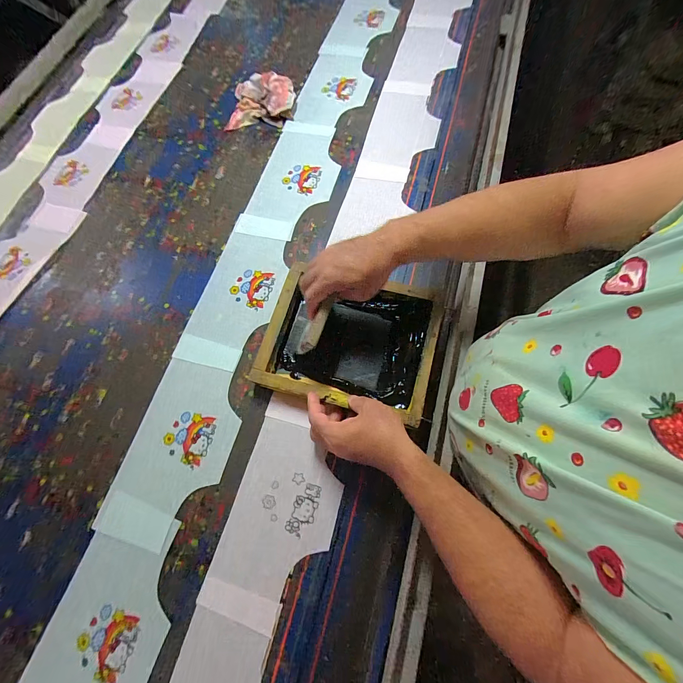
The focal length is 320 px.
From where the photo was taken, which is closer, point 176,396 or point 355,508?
point 355,508

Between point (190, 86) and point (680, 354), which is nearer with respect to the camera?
point (680, 354)

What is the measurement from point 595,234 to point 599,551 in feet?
1.111

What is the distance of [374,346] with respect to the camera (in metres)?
0.558

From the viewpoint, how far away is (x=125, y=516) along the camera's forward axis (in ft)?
1.596

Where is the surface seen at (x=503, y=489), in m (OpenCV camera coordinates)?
(0.175, 0.159, 0.348)

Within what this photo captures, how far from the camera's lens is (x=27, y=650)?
445mm

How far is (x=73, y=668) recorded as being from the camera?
1.400 feet

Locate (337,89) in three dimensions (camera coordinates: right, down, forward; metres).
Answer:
(-0.010, -0.618, 0.793)

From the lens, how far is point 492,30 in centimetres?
81.5

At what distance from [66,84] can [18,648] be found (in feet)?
4.243

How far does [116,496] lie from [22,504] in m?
0.158

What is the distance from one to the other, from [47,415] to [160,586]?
1.153 ft

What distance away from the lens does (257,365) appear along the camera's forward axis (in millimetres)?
512

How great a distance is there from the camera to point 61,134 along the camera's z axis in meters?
0.804

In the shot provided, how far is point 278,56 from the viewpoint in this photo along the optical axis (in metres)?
0.889

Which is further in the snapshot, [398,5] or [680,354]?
[398,5]

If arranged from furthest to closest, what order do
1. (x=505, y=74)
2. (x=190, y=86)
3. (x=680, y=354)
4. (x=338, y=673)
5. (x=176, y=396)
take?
(x=190, y=86) → (x=505, y=74) → (x=176, y=396) → (x=338, y=673) → (x=680, y=354)

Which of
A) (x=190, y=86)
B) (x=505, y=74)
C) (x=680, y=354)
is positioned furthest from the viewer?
(x=190, y=86)

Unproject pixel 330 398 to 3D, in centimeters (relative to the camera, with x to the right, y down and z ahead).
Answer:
(-1.7, 8.7, 48.9)

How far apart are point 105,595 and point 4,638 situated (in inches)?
5.94

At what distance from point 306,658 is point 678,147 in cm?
70.5

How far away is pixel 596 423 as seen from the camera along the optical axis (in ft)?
0.843
